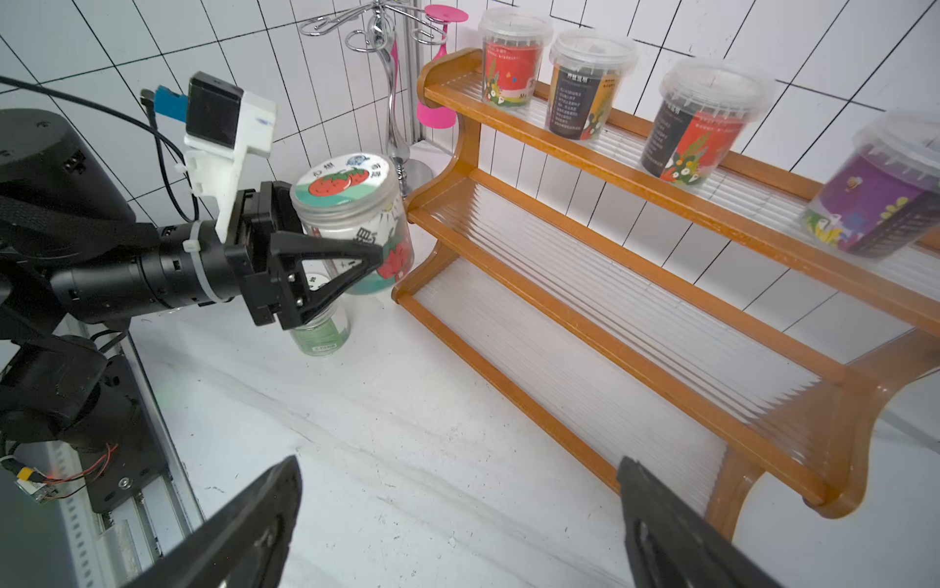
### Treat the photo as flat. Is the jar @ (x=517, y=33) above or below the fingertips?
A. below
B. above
B.

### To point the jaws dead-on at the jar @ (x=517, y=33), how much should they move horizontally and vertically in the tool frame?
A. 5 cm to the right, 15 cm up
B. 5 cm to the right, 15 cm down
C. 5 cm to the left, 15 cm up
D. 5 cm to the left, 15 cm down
A.

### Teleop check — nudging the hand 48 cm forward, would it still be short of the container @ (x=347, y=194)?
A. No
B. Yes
A.

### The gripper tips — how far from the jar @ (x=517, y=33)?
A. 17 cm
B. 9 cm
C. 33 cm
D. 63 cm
C.

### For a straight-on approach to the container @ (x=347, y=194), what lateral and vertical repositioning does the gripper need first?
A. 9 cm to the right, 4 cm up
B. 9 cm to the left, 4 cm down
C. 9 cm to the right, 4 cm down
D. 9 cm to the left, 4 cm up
D.

